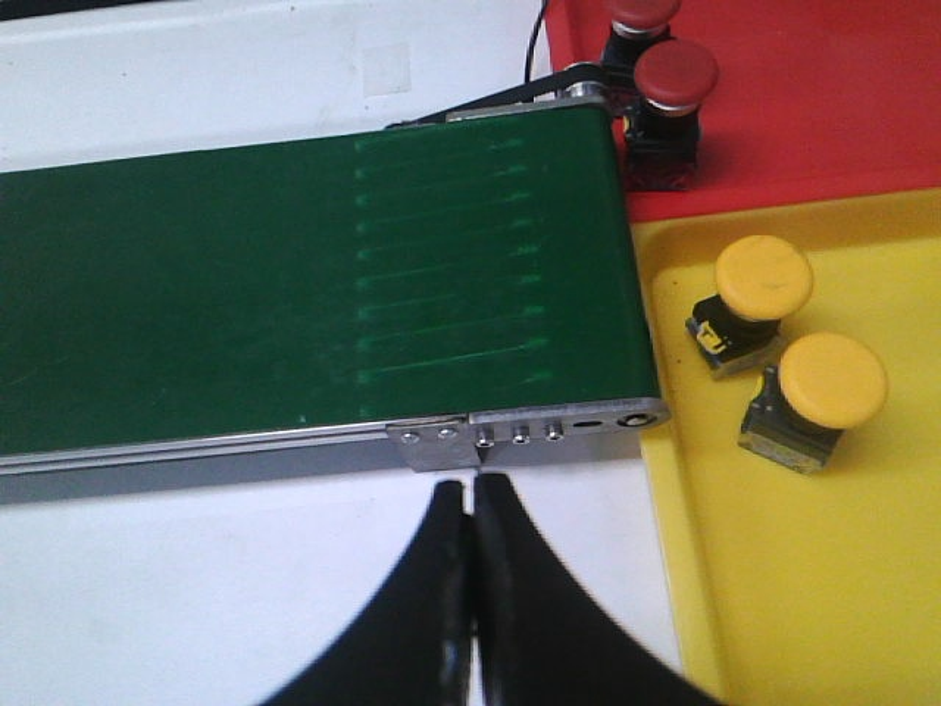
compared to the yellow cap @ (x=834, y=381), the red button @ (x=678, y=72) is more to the left in this shot.
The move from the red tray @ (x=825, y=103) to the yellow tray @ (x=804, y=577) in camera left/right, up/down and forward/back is 6 cm left, 23 cm down and 10 cm back.
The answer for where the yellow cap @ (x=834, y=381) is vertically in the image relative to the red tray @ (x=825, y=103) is down.
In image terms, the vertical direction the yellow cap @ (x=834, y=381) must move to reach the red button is up.
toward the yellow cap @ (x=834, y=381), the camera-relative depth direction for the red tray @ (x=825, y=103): closer
